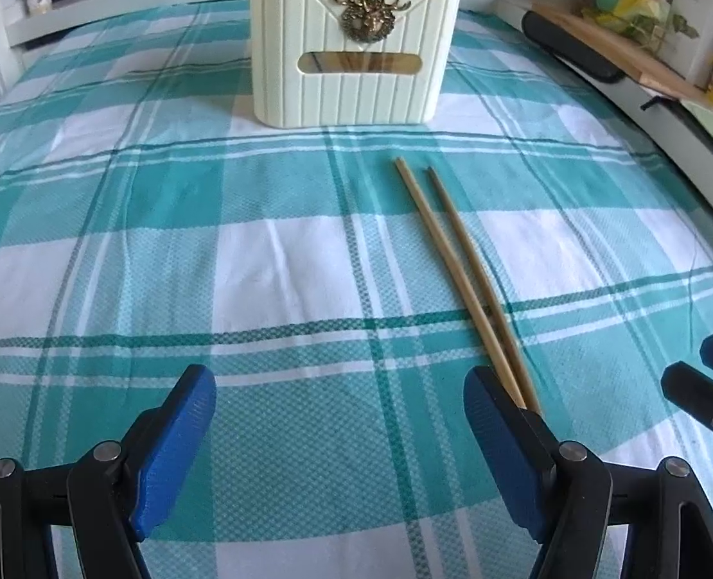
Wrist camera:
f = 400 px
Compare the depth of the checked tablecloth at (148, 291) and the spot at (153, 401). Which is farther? My answer is the checked tablecloth at (148, 291).
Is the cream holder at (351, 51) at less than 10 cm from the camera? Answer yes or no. No
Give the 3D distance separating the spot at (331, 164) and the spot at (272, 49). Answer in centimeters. It's about 9.7 cm.
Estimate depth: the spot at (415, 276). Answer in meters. Close to 0.219 m.
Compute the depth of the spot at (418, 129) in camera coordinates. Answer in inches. Around 12.5 in.
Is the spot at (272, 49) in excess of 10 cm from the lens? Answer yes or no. Yes
